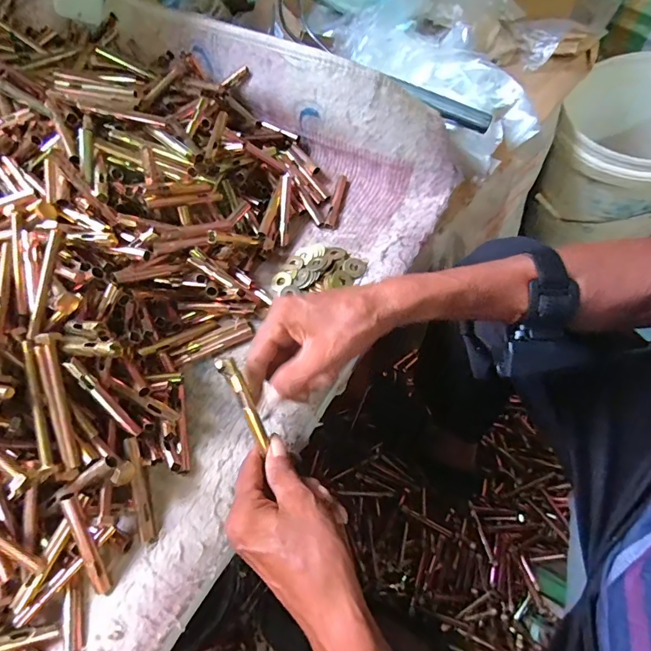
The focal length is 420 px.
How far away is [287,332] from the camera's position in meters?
0.323

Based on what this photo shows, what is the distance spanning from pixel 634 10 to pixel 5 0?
1228mm

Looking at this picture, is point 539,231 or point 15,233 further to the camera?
point 539,231

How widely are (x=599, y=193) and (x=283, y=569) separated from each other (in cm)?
92.4

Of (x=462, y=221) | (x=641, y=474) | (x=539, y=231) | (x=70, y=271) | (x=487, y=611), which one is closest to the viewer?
(x=70, y=271)

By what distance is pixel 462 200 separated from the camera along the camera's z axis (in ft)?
1.897

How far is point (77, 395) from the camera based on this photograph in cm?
35.0

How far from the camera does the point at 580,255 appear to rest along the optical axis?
1.074ft

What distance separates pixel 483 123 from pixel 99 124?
467 millimetres

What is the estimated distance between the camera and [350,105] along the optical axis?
0.487 meters

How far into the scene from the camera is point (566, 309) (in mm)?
322

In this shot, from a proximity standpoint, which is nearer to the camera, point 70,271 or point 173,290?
point 70,271

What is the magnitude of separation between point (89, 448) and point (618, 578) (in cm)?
43.7

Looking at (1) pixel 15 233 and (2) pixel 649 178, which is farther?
(2) pixel 649 178

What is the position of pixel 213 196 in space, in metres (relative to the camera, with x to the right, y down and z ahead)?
(-0.127, -0.145, 0.469)

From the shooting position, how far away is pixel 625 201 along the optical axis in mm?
832

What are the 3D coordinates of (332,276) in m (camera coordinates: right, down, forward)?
(0.008, -0.055, 0.463)

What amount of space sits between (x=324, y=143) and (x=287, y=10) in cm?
22.8

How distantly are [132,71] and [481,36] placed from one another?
2.060 feet

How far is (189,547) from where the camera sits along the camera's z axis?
1.099 feet

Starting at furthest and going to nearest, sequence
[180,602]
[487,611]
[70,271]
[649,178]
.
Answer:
[649,178] → [487,611] → [70,271] → [180,602]

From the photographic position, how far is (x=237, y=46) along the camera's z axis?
535mm

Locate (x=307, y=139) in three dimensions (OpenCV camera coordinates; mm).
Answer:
(-24, -251, 563)
